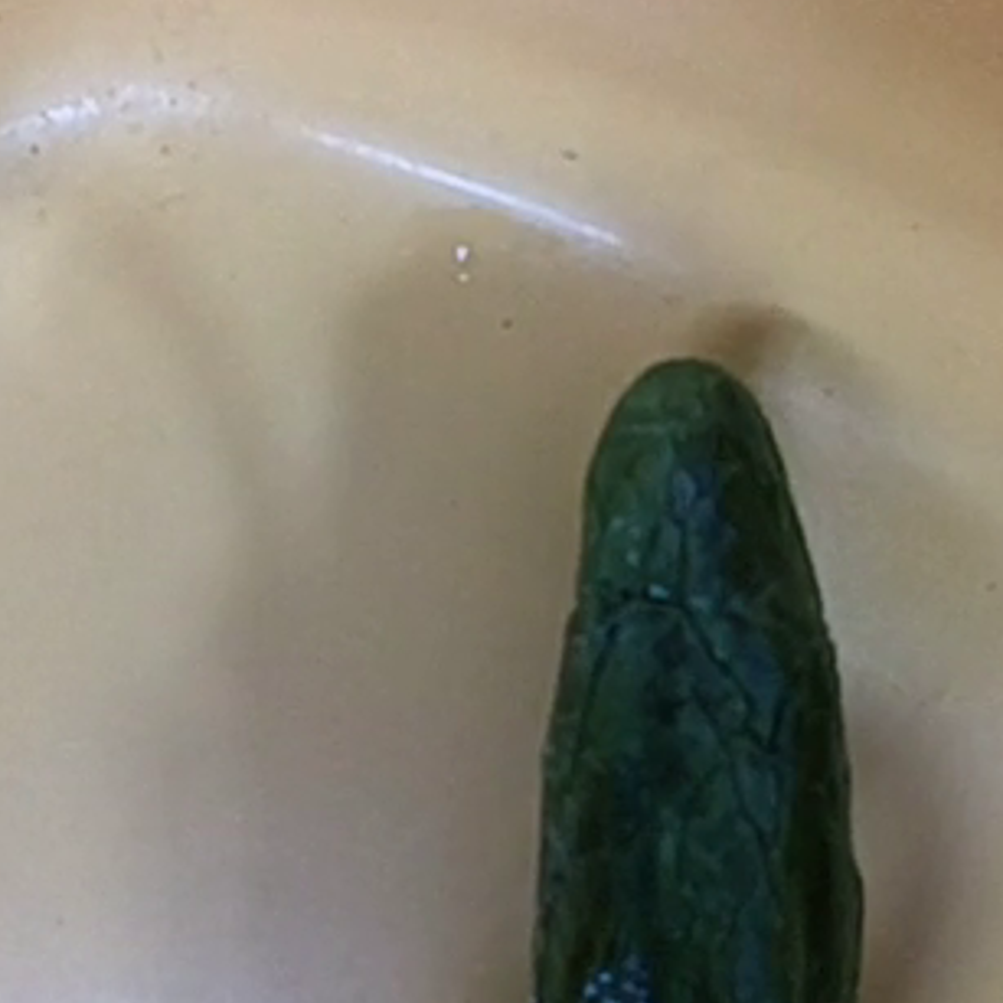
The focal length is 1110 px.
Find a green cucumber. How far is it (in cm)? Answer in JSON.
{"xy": [687, 851], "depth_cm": 7.5}
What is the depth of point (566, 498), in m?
0.09
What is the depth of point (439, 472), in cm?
9.2
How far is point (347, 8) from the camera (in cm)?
7.6
